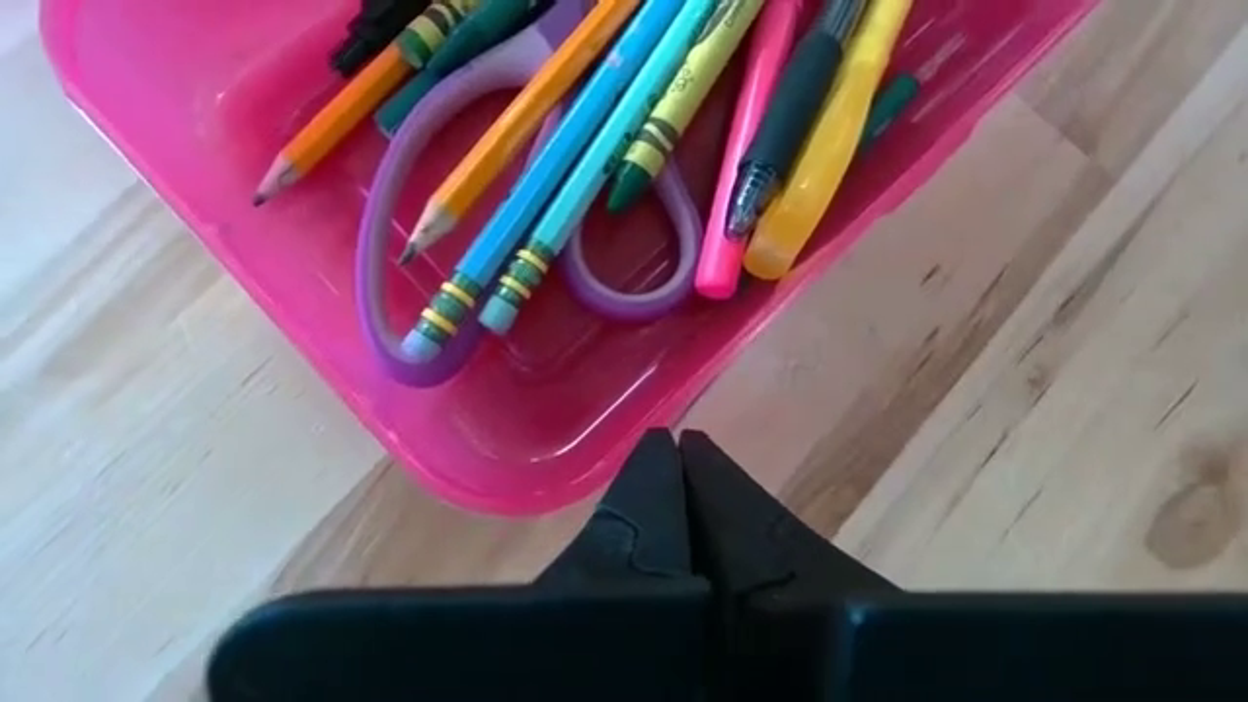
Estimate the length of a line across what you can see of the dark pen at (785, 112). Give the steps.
Real span ≈ 1.0 cm
Endpoints: (769, 105), (812, 124)
Span in pixels = √((812 - 769)² + (124 - 105)²) = 47 px
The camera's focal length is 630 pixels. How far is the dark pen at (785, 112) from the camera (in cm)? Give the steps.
Depth = focal length · real span / span in pixels = 630 · 1.0 / 47 = 13.4 cm
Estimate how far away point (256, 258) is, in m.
0.14
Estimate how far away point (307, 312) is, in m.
0.14
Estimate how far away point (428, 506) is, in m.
0.14
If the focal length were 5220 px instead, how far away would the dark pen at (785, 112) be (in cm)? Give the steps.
Depth = focal length · real span / span in pixels = 5220 · 1.0 / 47 = 111.1 cm
